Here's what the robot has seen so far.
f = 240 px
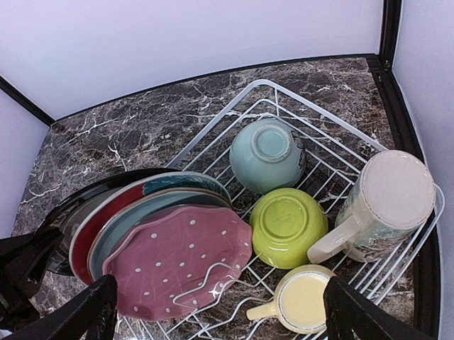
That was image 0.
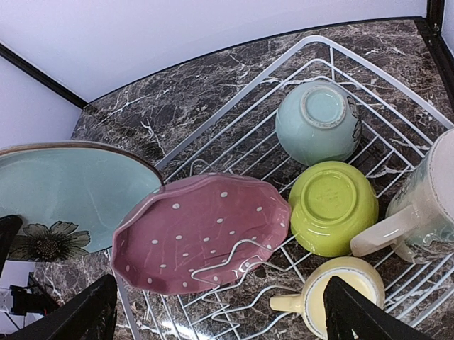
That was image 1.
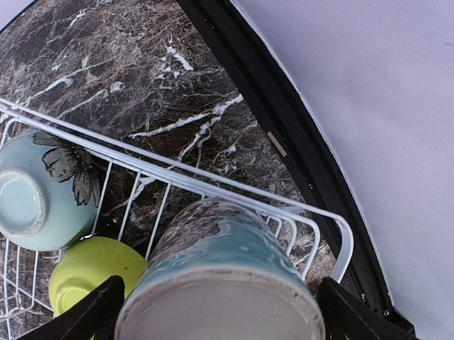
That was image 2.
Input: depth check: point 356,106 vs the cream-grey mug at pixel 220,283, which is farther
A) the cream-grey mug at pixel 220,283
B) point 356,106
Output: B) point 356,106
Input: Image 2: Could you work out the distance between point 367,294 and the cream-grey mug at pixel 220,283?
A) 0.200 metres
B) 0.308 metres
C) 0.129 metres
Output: B) 0.308 metres
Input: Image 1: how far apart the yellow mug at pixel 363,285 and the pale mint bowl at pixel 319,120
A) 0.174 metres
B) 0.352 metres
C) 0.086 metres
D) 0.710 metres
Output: A) 0.174 metres
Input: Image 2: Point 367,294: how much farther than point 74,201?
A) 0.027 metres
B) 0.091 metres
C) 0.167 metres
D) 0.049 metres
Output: B) 0.091 metres
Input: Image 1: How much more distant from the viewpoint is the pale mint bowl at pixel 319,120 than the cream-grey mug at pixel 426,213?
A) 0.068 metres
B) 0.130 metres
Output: B) 0.130 metres
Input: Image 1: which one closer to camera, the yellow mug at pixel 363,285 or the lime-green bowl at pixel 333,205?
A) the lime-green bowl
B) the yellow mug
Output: B) the yellow mug
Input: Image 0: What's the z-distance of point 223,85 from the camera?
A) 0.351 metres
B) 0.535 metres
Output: B) 0.535 metres
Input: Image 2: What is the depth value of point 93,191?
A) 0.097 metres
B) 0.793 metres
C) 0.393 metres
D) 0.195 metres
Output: D) 0.195 metres
